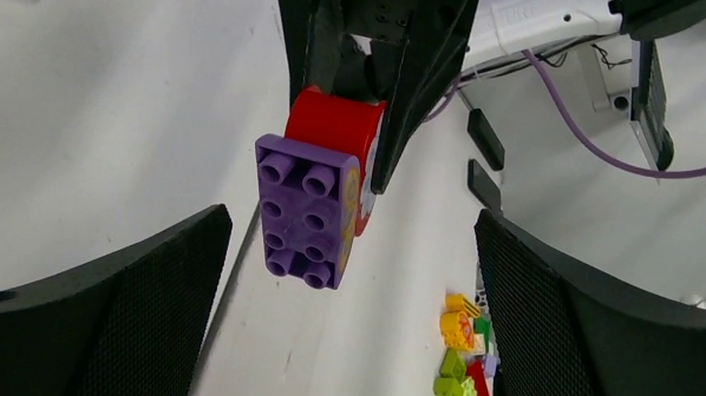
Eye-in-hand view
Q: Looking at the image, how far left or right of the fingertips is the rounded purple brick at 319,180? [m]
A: Left: 0.010 meters.
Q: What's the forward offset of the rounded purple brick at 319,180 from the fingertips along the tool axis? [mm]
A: 9 millimeters.
